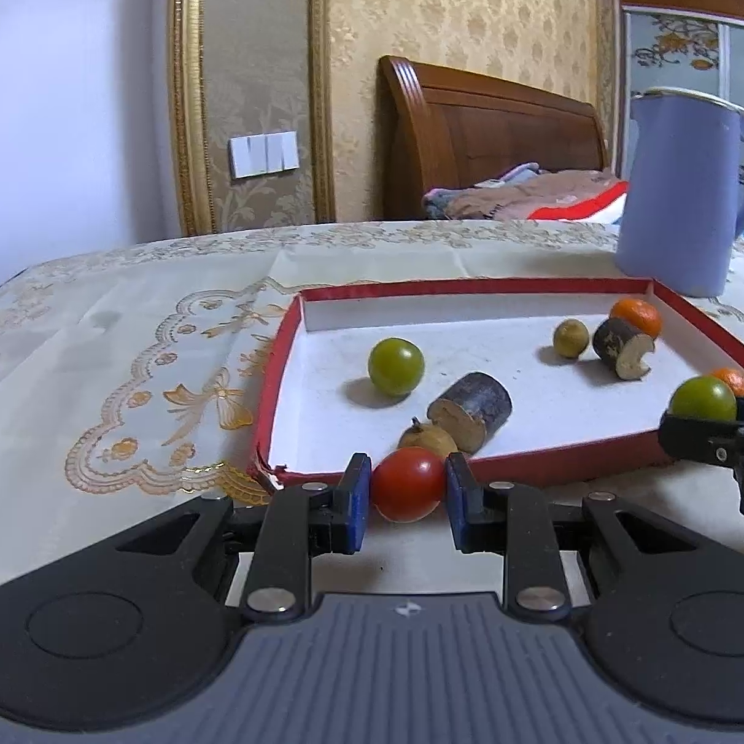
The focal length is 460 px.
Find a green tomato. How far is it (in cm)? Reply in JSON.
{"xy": [396, 363], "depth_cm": 27.0}
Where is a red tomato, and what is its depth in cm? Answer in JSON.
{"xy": [409, 479], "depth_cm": 13.8}
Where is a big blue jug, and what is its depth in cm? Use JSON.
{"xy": [682, 221], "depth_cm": 43.0}
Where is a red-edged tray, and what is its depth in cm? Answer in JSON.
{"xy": [580, 423], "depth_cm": 25.9}
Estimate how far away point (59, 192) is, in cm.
66.6
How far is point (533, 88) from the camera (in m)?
1.719
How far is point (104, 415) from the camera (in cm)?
25.9
